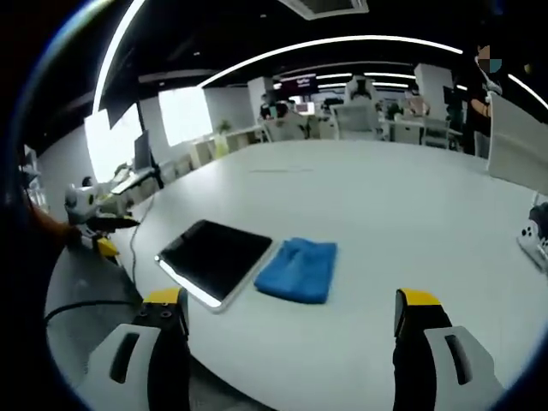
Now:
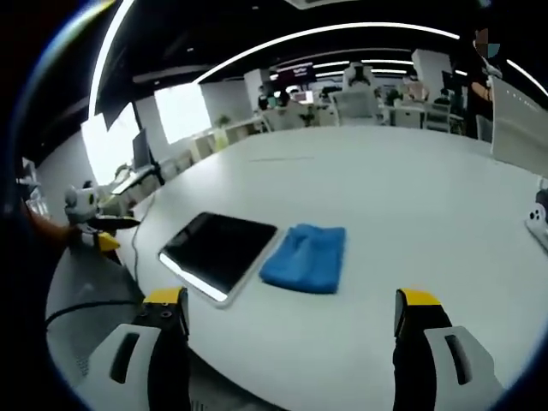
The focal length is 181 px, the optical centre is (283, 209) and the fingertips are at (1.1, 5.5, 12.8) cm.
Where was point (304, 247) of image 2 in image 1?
[298, 260]
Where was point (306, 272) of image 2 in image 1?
[298, 283]
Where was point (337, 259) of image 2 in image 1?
[329, 272]
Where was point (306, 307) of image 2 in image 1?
[297, 316]
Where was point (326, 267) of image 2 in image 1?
[318, 279]
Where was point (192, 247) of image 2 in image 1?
[188, 253]
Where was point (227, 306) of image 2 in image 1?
[222, 312]
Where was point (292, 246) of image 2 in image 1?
[286, 258]
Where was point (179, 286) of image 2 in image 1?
[178, 287]
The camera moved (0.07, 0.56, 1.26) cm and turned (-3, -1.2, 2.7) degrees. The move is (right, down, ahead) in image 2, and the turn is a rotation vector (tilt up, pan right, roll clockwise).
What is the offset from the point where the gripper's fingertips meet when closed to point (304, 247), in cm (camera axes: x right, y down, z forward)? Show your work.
Match in image 1: (298, 260)
Lens distortion: small
Corrected for the turn = (298, 260) rotated by (3, 1.2, -2.7) degrees = (304, 249)
Disparity in y = 249 − 247 = 2 px, too small to triangulate
Depth by eye ≈ 23.7 cm
Right of the camera ≈ 2.9 cm
Down from the camera ≈ 5.0 cm
Offset = (right, down, depth) − fingertips = (2.9, 5.0, 23.7) − (1.1, 5.5, 12.8) = (1.8, -0.5, 10.9) cm
Would closing now pinch that exact spot? no
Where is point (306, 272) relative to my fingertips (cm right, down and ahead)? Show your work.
Match in image 1: (298, 283)
Lens distortion: small
Corrected for the turn = (298, 283) rotated by (3, 1.2, -2.7) degrees = (305, 271)
Disparity in x = 305 − 306 = -1 px, too small to triangulate
Depth by eye ≈ 20.3 cm
Right of the camera ≈ 2.7 cm
Down from the camera ≈ 7.4 cm
Offset = (right, down, depth) − fingertips = (2.7, 7.4, 20.3) − (1.1, 5.5, 12.8) = (1.6, 1.9, 7.5) cm
Would closing now pinch that exact spot? no
